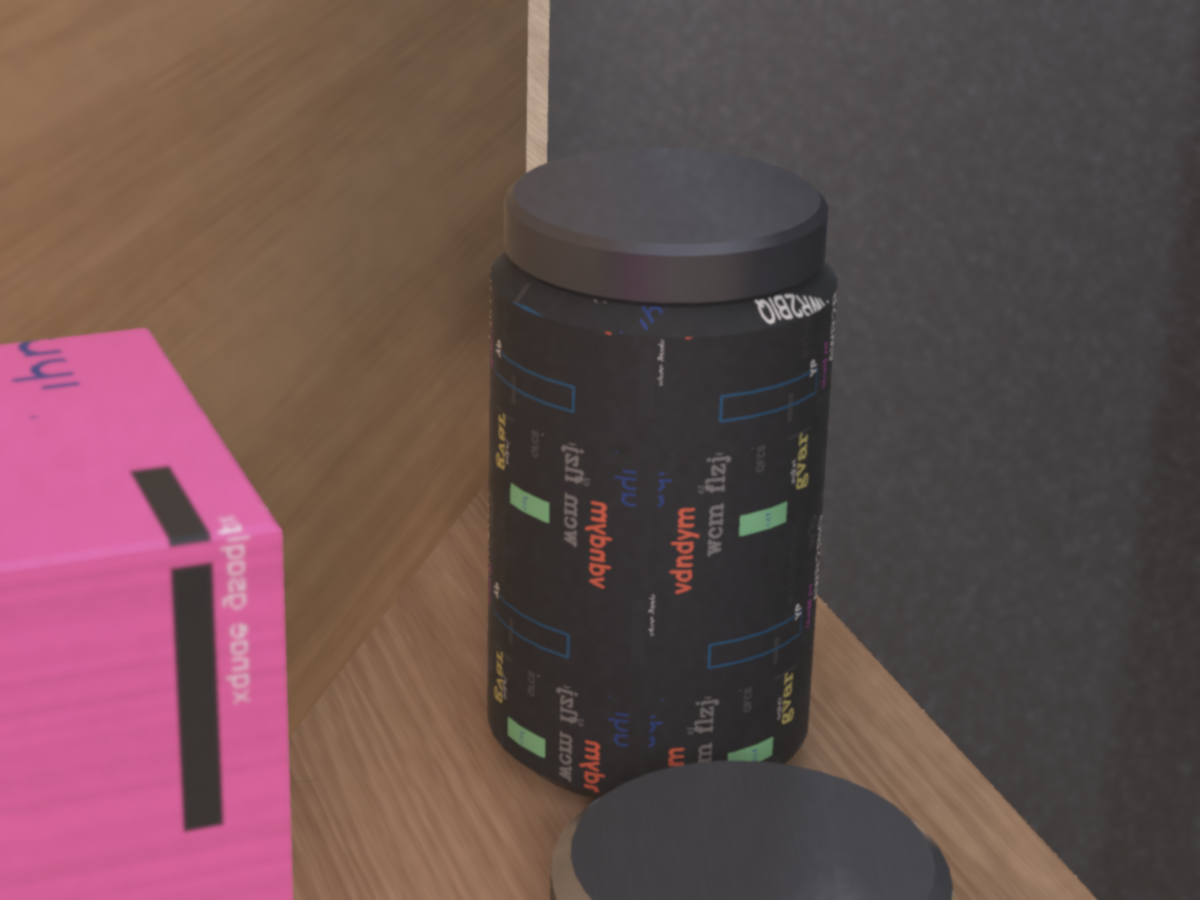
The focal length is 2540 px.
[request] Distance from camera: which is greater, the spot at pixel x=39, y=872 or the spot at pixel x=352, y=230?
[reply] the spot at pixel x=352, y=230
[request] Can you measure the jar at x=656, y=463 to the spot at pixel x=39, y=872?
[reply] 277 mm
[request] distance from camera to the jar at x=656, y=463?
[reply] 575 mm
